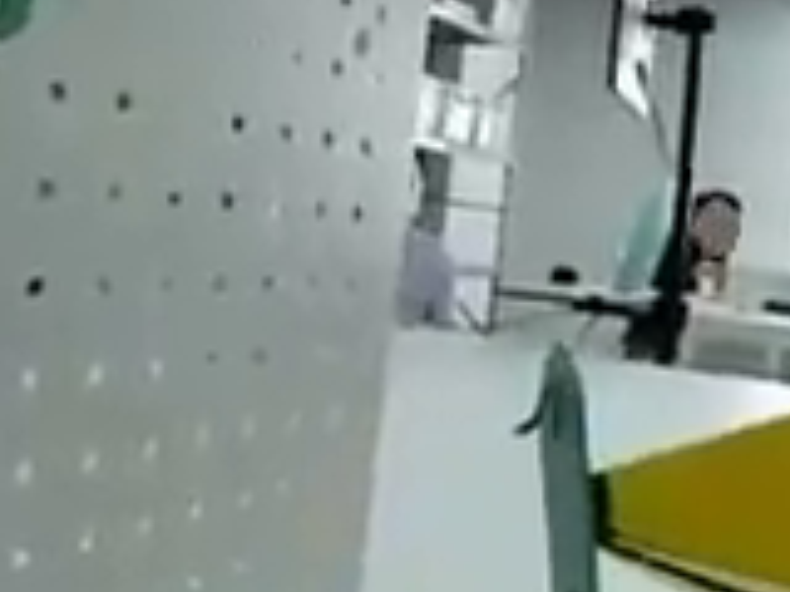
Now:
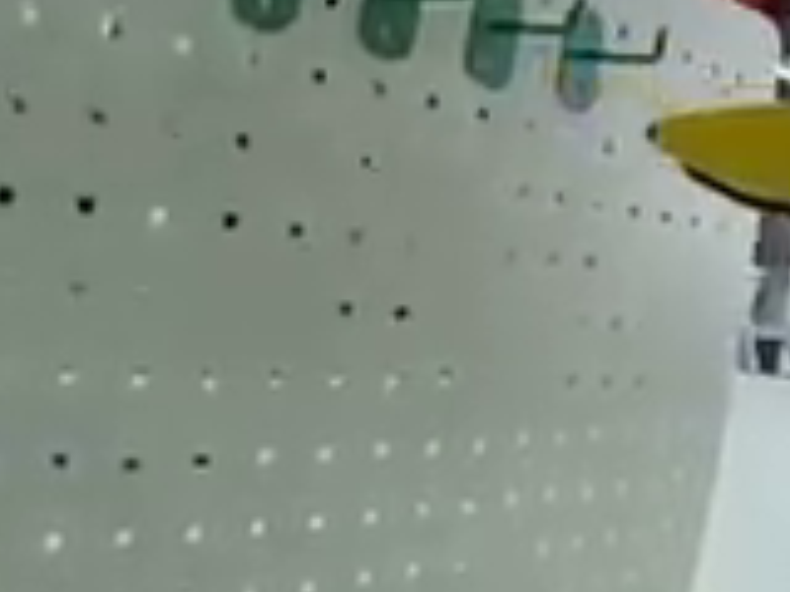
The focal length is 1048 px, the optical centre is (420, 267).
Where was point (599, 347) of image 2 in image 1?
[186, 403]
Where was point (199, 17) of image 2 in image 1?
out of view
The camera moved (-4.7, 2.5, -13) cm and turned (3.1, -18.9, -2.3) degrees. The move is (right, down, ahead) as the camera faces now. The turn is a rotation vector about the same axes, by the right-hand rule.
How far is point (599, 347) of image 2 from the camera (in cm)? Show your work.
In image 1: (186, 403)
Lens distortion: small
Corrected for the turn = (186, 403) rotated by (-3.1, 18.9, 2.3) degrees = (529, 456)
Parallax in y = 456 - 347 = 109 px
Pixels from centre = 456 - 267 = 189 px
Depth = (focal length * move down - pixels from centre * move ahead) / parallax = (1048 * 2.5 - 189 * (-13)) / 109 = (2620 - (-2457)) / 109 = 5077 / 109 = 46.6 cm
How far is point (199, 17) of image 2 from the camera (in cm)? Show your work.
In image 1: out of view, so can't triangulate
Estimated depth ≈ 30.9 cm
